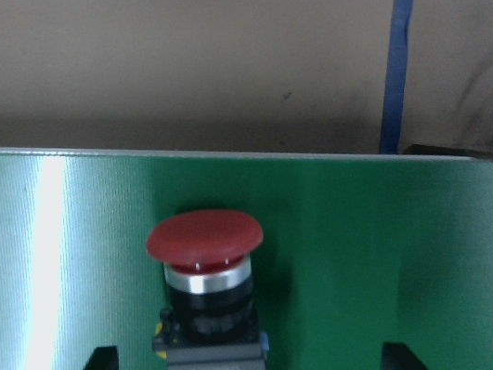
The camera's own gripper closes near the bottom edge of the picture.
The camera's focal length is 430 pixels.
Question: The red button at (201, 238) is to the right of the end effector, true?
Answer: No.

